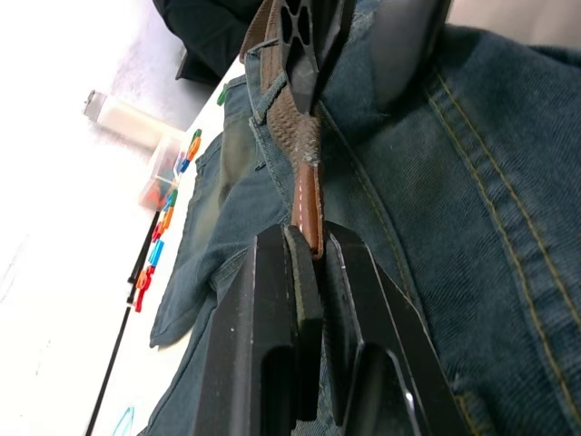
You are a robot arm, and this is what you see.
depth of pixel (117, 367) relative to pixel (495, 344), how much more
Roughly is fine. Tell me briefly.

Depth difference is 18 in.

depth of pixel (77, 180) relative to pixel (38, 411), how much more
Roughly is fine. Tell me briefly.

Depth difference is 7 in.

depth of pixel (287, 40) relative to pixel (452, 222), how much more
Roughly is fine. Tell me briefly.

Depth difference is 1 in.

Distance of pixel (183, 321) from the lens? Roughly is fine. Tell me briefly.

Estimated at 13 in.

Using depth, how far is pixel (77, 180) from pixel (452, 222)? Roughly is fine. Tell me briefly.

~29 in

